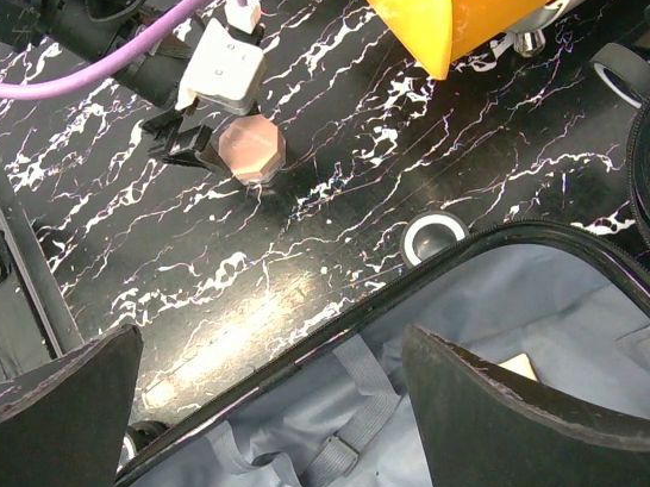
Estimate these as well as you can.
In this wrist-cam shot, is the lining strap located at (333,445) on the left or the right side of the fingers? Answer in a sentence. The side of the gripper that the lining strap located at (333,445) is on is the right.
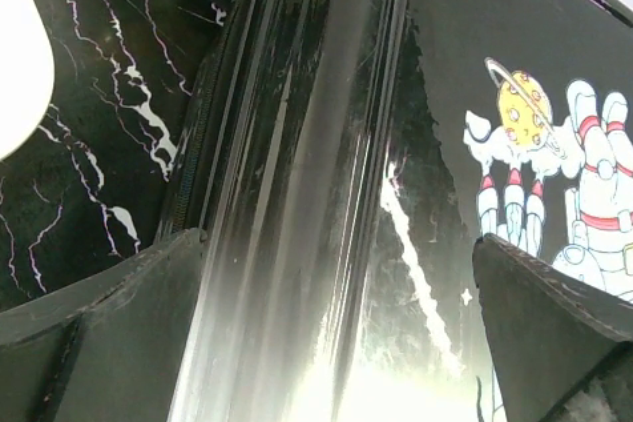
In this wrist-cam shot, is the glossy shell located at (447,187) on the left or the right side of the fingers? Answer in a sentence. The side of the gripper that the glossy shell located at (447,187) is on is the right.
